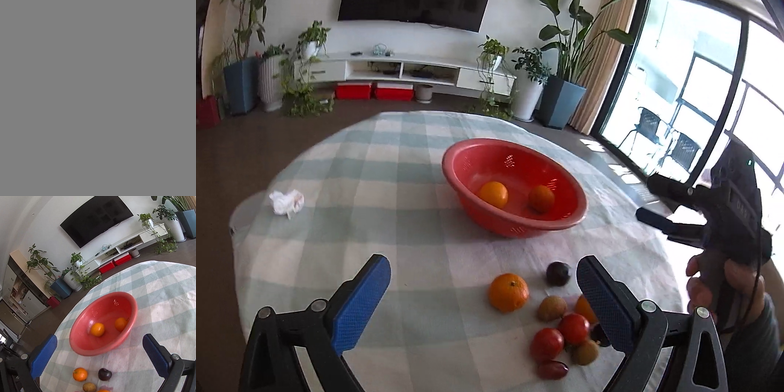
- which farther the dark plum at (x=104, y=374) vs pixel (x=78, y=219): Pixel (x=78, y=219)
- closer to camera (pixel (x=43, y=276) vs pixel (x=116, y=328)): Pixel (x=116, y=328)
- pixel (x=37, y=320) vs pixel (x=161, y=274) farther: Pixel (x=37, y=320)
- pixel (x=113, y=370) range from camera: 17.4 centimeters
